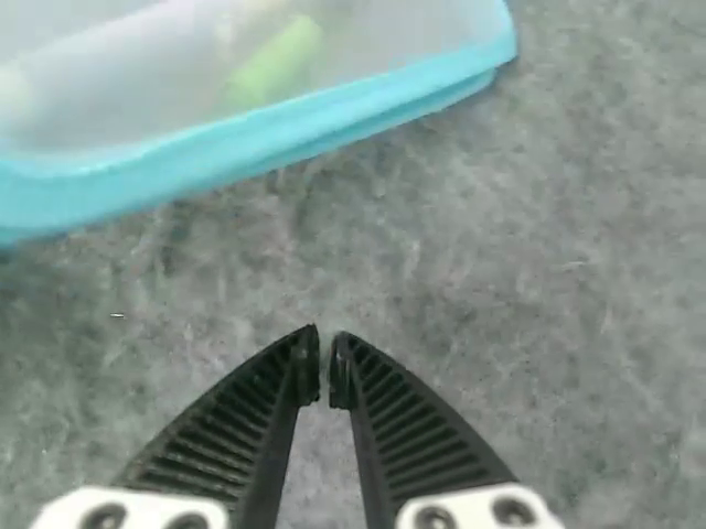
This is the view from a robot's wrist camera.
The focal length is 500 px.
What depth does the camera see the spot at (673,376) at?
20.8 centimetres.
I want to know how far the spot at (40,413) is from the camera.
18.3 centimetres.
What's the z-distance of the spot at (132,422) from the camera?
18.6 centimetres.
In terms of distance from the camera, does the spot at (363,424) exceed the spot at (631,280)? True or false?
False.
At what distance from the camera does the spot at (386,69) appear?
20.7 centimetres.
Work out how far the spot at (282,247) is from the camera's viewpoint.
19.7 centimetres.
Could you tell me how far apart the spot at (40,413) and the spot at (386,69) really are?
18.9 centimetres.
